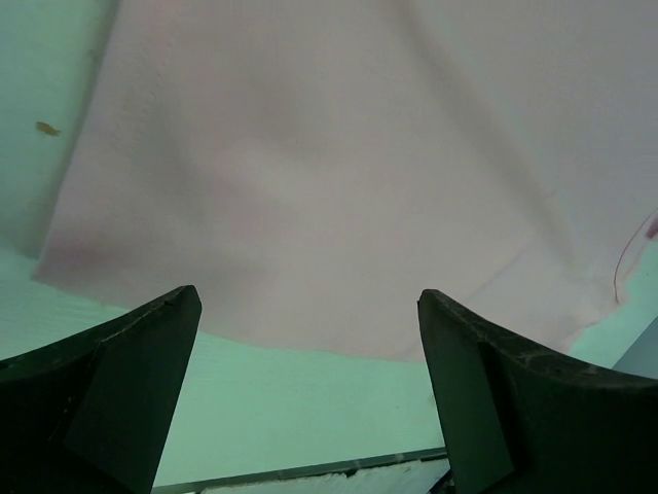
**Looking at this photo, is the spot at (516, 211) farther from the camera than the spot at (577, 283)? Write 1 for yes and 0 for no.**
0

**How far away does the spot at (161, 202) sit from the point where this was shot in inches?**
6.7 in.

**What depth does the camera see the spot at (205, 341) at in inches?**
8.8 in.

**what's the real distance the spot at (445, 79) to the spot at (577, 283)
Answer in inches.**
12.7 in.

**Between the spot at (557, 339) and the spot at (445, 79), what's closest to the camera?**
The spot at (445, 79).

